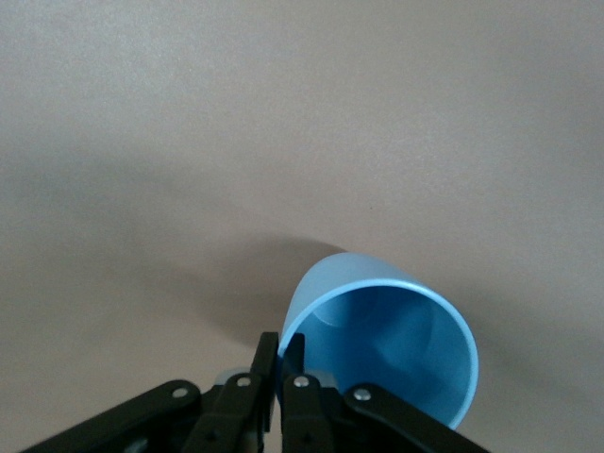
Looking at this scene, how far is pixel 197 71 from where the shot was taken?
0.731 ft

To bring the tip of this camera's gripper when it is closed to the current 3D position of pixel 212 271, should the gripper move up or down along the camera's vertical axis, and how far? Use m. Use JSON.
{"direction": "up", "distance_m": 0.035}

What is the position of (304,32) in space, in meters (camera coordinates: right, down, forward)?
(0.000, -0.120, 0.220)

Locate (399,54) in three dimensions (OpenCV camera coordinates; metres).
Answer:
(0.058, -0.108, 0.223)

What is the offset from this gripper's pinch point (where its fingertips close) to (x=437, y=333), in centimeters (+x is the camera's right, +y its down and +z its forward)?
(7.4, -1.3, 1.0)

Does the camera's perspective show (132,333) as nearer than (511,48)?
No

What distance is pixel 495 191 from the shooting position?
238 mm

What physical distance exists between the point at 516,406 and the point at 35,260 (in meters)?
0.351

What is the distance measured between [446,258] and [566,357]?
0.385 feet

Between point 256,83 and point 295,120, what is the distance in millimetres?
33

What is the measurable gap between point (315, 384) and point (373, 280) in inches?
1.66

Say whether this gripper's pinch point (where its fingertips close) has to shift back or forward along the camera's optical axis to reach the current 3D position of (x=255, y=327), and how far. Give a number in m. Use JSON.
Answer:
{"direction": "forward", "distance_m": 0.087}

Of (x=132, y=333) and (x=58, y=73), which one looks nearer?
(x=58, y=73)

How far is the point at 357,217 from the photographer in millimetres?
239

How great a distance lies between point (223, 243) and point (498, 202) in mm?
183

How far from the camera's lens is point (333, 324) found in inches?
9.69

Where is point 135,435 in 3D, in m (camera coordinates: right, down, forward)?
(-0.045, 0.054, 0.096)

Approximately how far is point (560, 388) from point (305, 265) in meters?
0.207

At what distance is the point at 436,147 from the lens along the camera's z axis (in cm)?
23.3

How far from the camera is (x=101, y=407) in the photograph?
0.848ft

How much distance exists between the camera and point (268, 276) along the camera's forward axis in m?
0.245

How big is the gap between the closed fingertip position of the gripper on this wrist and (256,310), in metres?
0.088

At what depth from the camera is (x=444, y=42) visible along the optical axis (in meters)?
0.222

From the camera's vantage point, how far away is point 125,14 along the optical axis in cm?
21.7
